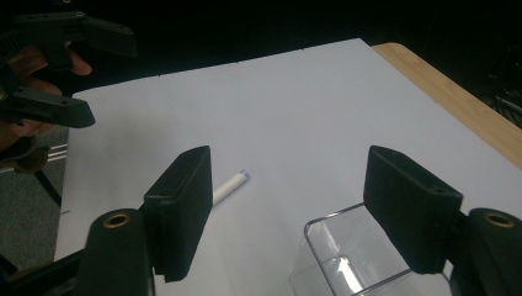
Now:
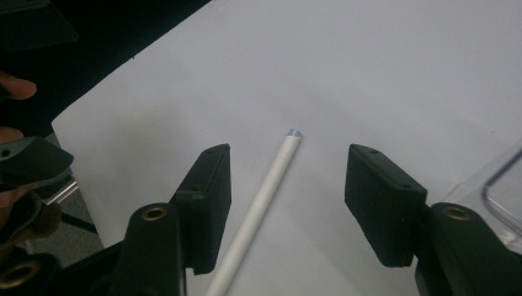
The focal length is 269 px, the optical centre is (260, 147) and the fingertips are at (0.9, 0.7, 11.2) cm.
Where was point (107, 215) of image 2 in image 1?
[82, 192]
